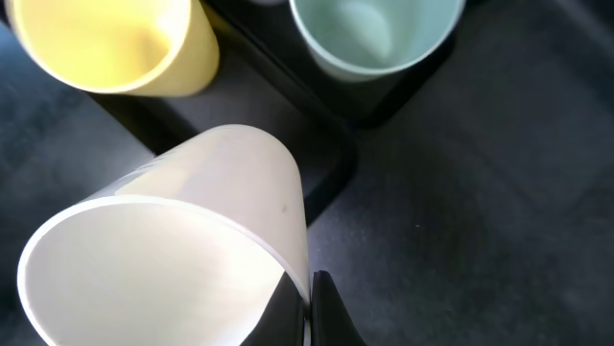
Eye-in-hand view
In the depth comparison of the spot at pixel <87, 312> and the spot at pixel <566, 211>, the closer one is the spot at pixel <87, 312>.
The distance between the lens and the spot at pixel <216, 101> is 21cm.
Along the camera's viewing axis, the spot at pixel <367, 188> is 22cm out.
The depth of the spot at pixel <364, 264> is 23cm.
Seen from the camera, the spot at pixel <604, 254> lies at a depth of 23cm.
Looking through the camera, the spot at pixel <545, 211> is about 23cm away.
